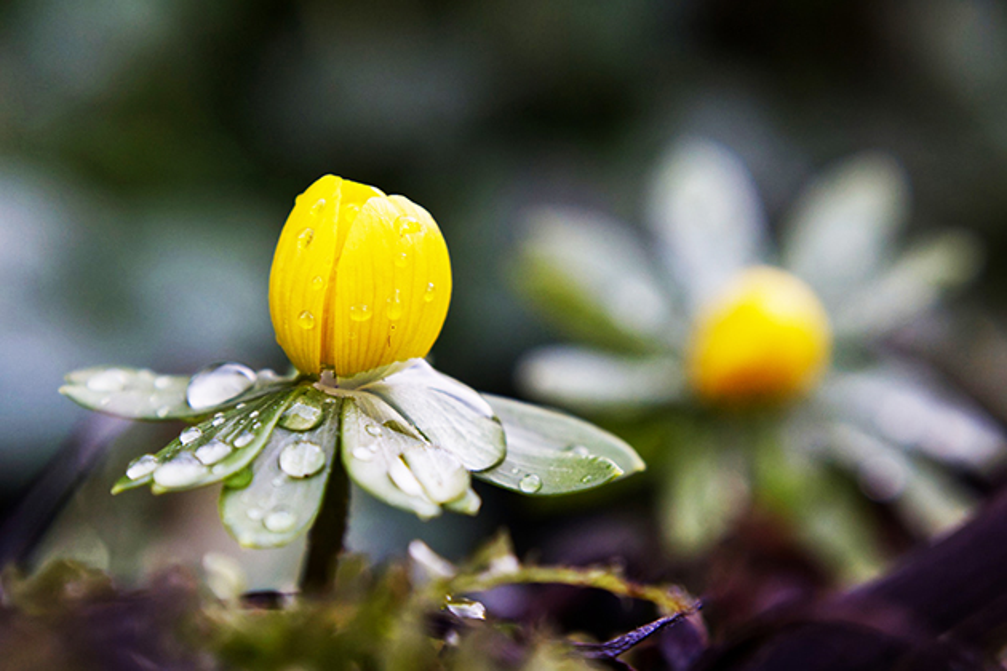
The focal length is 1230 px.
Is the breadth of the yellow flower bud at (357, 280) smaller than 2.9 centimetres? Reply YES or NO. YES
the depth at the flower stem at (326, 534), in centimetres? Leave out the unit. 9
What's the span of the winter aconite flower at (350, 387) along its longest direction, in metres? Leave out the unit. 0.04
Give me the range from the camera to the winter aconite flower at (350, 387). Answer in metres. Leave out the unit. 0.10
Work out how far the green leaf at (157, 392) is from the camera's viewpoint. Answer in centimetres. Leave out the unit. 10
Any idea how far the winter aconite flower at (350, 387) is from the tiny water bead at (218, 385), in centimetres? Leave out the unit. 1
